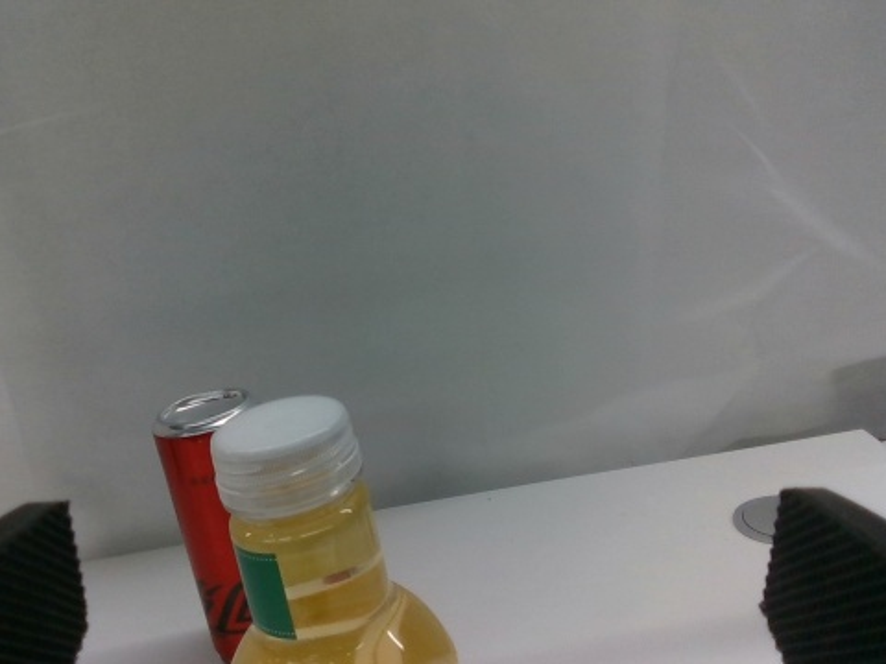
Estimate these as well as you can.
### Which half of the frame is the better place to drop a tool that must not touch the red can @ (203, 412), left or right?
Right.

### Suppose the robot wants the red can @ (203, 412) to leave its view as fast as possible. Should it rotate the camera right or left?
Right.

### Flicking between left and right images of a stereo camera here, which would appear to jump less: the red can @ (203, 412) or the bottle @ (335, 616)?
The red can.

